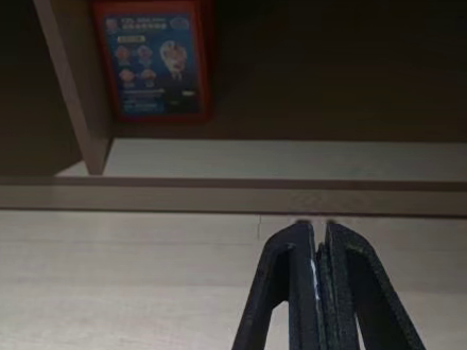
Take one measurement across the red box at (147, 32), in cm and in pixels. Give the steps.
Real span ≈ 14.5 cm
Opposite edges: (97, 33), (211, 32)
Span in the image = √((211 - 97)² + (33 - 32)²) = 114 px
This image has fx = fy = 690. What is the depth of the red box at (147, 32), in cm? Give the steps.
Distance from the camera = focal length · real span / span in the image = 690 · 14.5 / 114 = 87.8 cm
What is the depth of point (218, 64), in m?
1.057
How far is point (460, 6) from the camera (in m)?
1.122
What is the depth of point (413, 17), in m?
1.107
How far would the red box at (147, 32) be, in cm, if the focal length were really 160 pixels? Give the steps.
Distance from the camera = focal length · real span / span in the image = 160 · 14.5 / 114 = 20.4 cm
